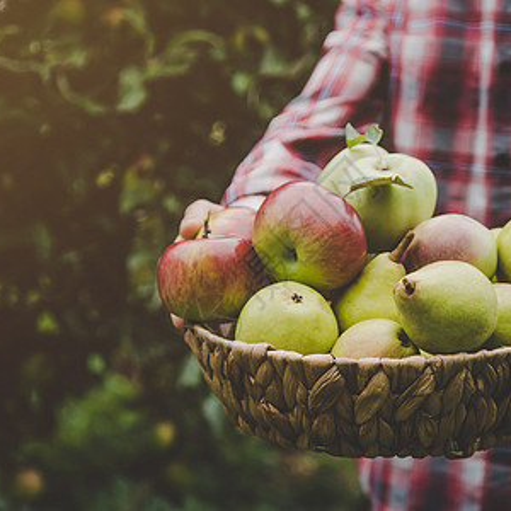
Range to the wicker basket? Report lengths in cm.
75
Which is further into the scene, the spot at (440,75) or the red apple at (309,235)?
spot at (440,75)
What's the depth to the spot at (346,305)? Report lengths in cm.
85
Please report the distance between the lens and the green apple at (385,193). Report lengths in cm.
88
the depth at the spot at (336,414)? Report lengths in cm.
77
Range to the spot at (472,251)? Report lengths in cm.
85
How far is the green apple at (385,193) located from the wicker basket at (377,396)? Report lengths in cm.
19
